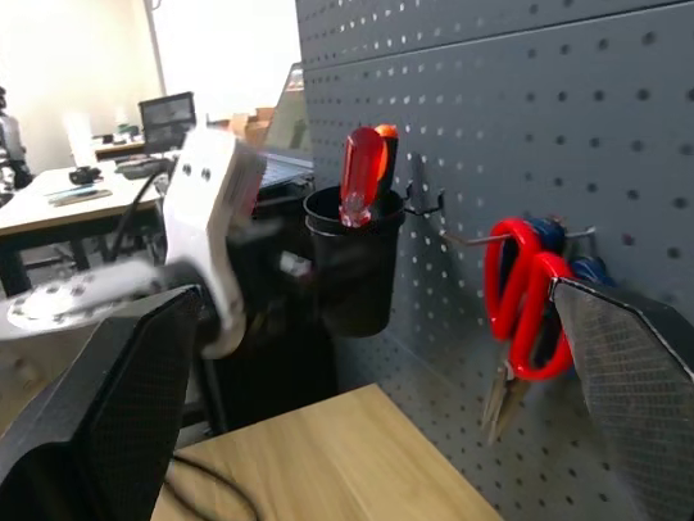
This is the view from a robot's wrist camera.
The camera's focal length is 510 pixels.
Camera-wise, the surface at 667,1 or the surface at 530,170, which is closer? From the camera's viewpoint, the closer of the surface at 667,1 and the surface at 530,170 is the surface at 667,1.
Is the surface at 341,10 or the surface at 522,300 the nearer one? Out of the surface at 341,10 and the surface at 522,300, closest to the camera is the surface at 522,300.
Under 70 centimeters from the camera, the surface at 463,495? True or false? true
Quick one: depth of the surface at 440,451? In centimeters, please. Looking through the camera, the surface at 440,451 is about 50.8 centimeters away.
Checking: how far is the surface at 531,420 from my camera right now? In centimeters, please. From the viewpoint of this photo, the surface at 531,420 is 36.0 centimeters away.
